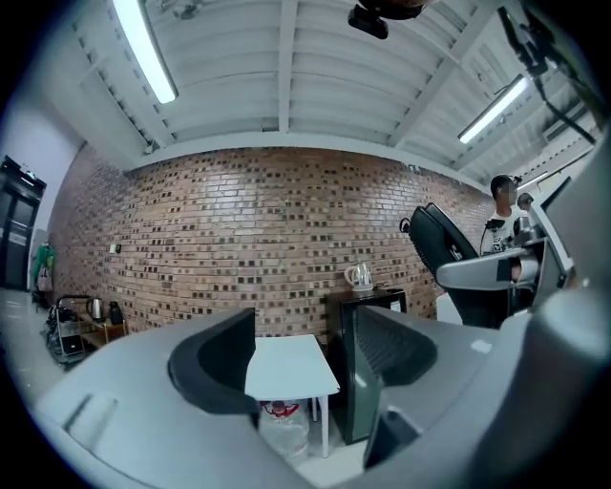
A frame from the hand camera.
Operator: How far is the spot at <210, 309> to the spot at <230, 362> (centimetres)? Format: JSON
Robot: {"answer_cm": 114.0}
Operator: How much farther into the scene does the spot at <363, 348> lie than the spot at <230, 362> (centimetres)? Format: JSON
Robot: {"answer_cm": 2.3}
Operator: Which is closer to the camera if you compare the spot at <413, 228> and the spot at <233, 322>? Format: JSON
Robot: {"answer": "spot at <233, 322>"}
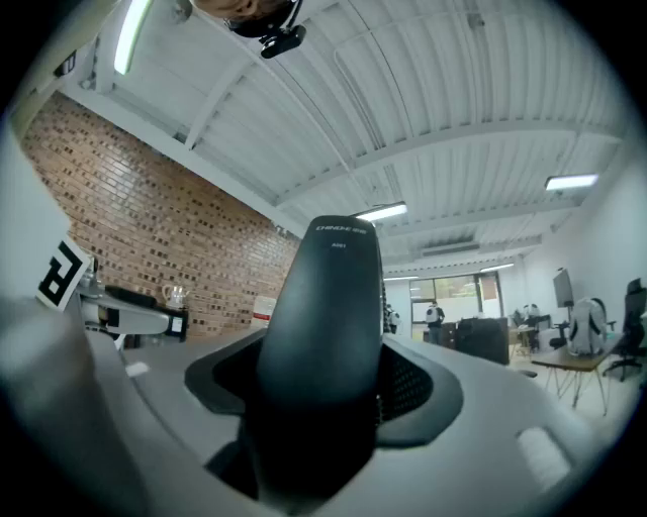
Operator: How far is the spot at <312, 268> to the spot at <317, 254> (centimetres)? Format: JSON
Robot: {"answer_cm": 1.0}
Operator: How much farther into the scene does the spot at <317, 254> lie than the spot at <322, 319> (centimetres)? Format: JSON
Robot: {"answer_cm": 2.0}
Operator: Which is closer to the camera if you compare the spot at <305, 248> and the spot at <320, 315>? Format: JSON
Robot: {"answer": "spot at <320, 315>"}
